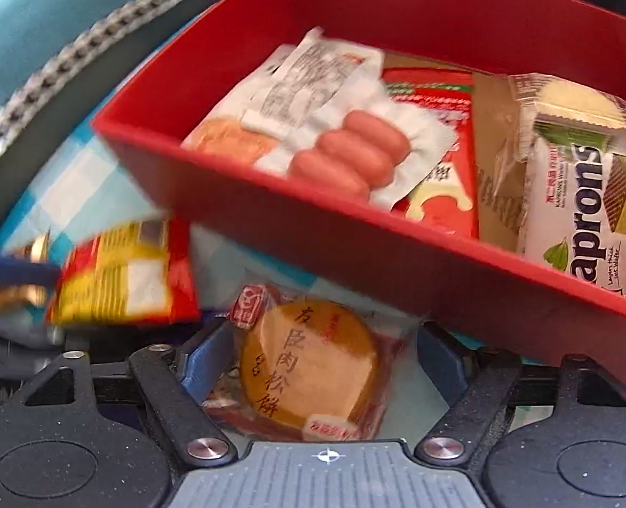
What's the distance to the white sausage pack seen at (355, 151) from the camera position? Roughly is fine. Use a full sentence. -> In this image, the depth of the white sausage pack seen at (355, 151) is roughly 175 millimetres.
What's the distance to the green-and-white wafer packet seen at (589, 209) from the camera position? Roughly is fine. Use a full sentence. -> In this image, the depth of the green-and-white wafer packet seen at (589, 209) is roughly 124 millimetres.
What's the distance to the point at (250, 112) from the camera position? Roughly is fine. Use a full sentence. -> In this image, the depth of the point at (250, 112) is roughly 198 millimetres.
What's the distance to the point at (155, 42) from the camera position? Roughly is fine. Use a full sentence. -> In this image, the depth of the point at (155, 42) is roughly 306 millimetres.
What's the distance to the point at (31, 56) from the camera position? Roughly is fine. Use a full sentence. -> In this image, the depth of the point at (31, 56) is roughly 210 millimetres.
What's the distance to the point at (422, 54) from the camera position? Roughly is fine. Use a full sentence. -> In this image, the depth of the point at (422, 54) is roughly 234 millimetres.
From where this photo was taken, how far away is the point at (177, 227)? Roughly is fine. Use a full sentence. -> The picture puts the point at (177, 227) at a depth of 192 millimetres.
